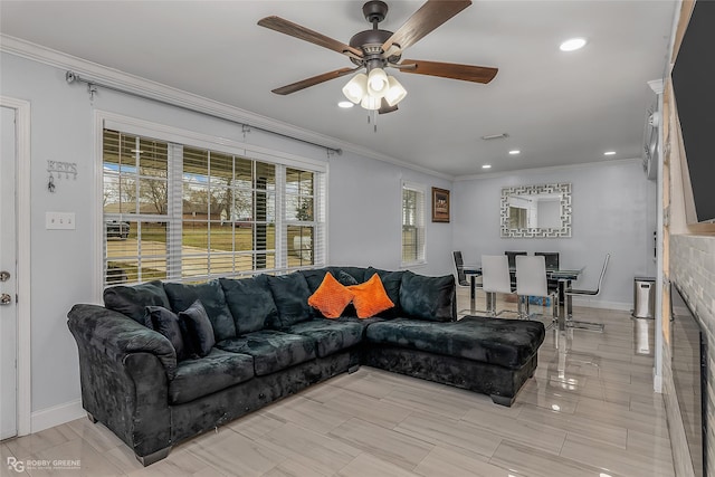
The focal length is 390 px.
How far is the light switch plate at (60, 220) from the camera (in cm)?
275.4
